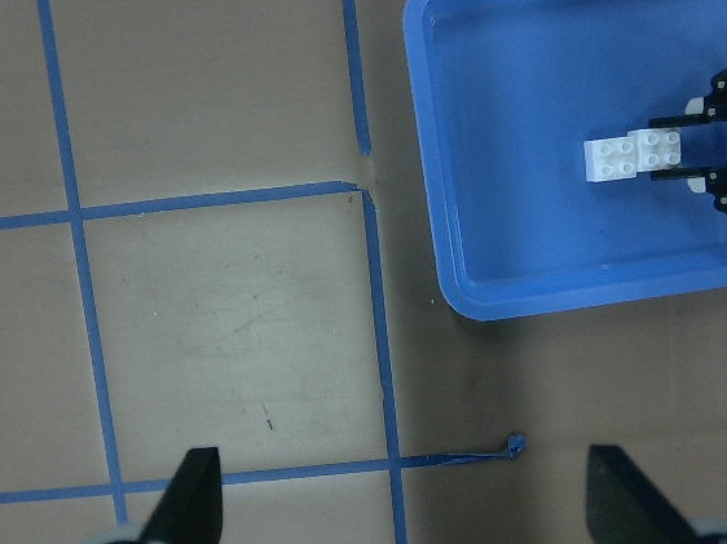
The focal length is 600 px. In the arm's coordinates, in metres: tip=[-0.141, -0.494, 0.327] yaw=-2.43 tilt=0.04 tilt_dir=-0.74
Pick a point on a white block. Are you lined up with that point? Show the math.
White block: at (608, 156)
Where the gripper would land: (381, 279)
Gap right in the image ≈ 0.175 m
Gap up in the image ≈ 0.096 m
Image right, in the arm's axes = (cos(yaw), sin(yaw)) = (cos(-2.43), sin(-2.43)) = (-0.757, -0.653)
Image up, in the arm's axes = (-sin(yaw), cos(yaw)) = (0.653, -0.757)
Move = gap right · image right + gap up · image up = 0.175 · (-0.757, -0.653) + 0.096 · (0.653, -0.757) = (-0.070, -0.187) m
Goal = tip + move = (-0.141, -0.494) + (-0.070, -0.187) = (-0.211, -0.681) m
Distance to move = √((-0.070)² + (-0.187)²) = 0.200 m
Lined up (within 0.02 m)? 0.200 ≥ 0.02, so no
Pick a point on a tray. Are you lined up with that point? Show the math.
Tray: at (547, 53)
Where the gripper would land: (381, 279)
Gap right in the image ≈ 0.132 m
Gap up in the image ≈ 0.178 m
Image right, in the arm's axes = (cos(yaw), sin(yaw)) = (cos(-2.43), sin(-2.43)) = (-0.757, -0.653)
Image up, in the arm's axes = (-sin(yaw), cos(yaw)) = (0.653, -0.757)
Move = gap right · image right + gap up · image up = 0.132 · (-0.757, -0.653) + 0.178 · (0.653, -0.757) = (0.016, -0.221) m
Goal = tip + move = (-0.141, -0.494) + (0.016, -0.221) = (-0.125, -0.715) m
Distance to move = √(0.016² + (-0.221)²) = 0.222 m
Lined up (within 0.02 m)? 0.222 ≥ 0.02, so no
